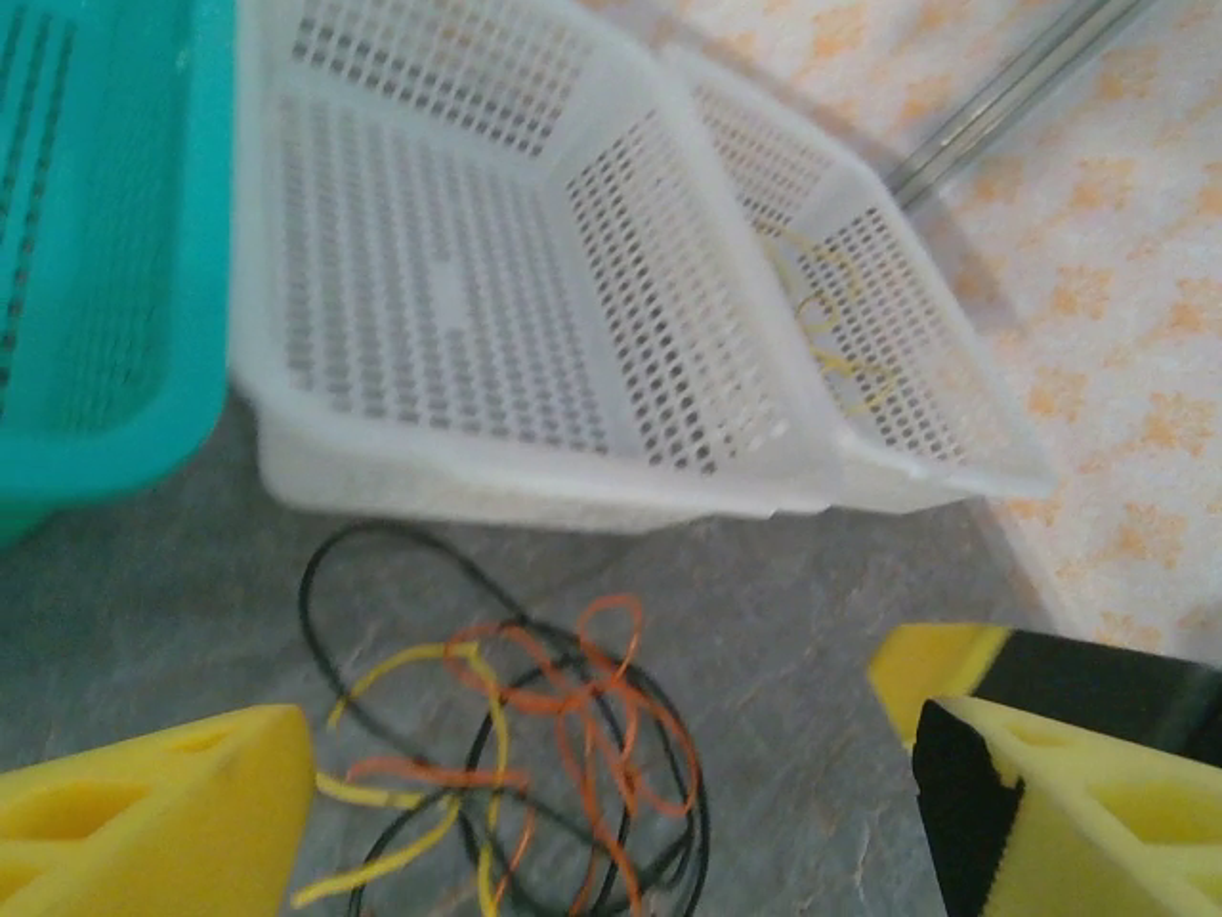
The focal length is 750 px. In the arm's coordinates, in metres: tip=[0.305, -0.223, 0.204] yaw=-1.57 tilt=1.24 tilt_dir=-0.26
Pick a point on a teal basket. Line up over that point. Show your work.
Teal basket: pixel (117, 86)
Going straight down, the gripper lands: below the image
Error right in the image ≈ -0.139 m
Error up in the image ≈ 0.276 m
Image right, in the arm's axes = (cos(yaw), sin(yaw)) = (cos(-1.57), sin(-1.57)) = (0.001, -1.000)
Image up, in the arm's axes = (-sin(yaw), cos(yaw)) = (1.000, 0.001)
Move = error right × image right + error up × image up = -0.139 × (0.001, -1.000) + 0.276 × (1.000, 0.001) = (0.276, 0.139) m
Target = tip + move = (0.305, -0.223) + (0.276, 0.139) = (0.581, -0.084) m
Distance to move = √(0.276² + 0.139²) = 0.309 m
Already lined up (within 0.02 m)? 0.309 ≥ 0.02, so no
